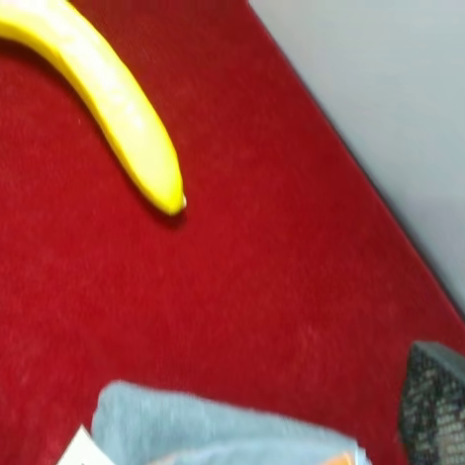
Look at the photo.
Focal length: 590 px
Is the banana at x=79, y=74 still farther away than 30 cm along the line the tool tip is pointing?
no
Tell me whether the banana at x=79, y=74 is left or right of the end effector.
left
